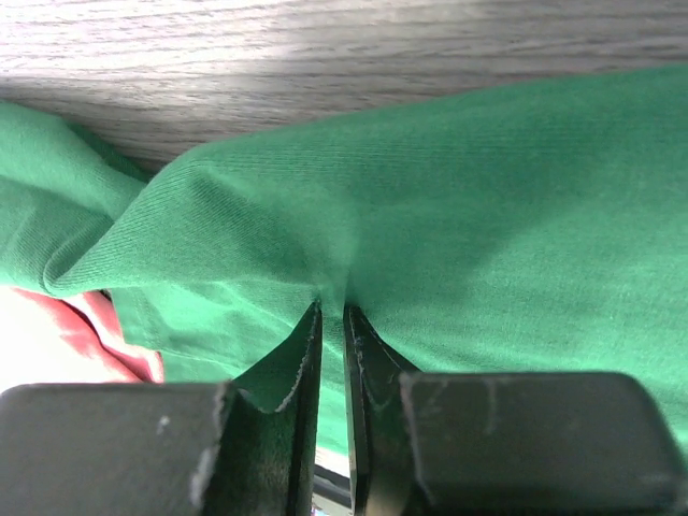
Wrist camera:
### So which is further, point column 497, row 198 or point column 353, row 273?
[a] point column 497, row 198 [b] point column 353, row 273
b

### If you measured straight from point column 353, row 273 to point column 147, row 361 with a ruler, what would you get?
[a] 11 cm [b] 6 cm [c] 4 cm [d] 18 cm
d

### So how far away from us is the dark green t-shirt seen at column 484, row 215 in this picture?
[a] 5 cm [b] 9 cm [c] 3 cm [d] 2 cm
b

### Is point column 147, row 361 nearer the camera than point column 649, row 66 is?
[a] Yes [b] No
b

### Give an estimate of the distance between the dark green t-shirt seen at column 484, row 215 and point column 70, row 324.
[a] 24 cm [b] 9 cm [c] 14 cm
a

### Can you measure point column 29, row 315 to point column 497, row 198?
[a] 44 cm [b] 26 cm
b

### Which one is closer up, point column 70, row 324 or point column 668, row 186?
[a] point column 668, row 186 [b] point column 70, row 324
a

